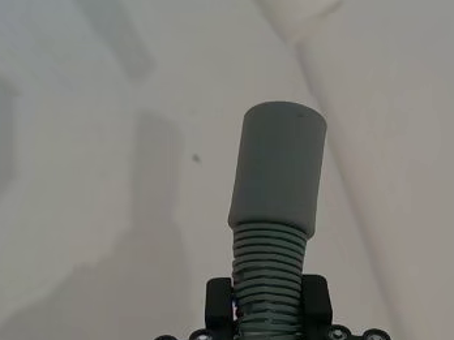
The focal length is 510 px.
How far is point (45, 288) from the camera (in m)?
0.185
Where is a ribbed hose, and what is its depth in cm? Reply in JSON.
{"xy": [268, 249], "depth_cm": 15.9}
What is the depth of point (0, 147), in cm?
18.6
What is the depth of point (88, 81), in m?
0.213
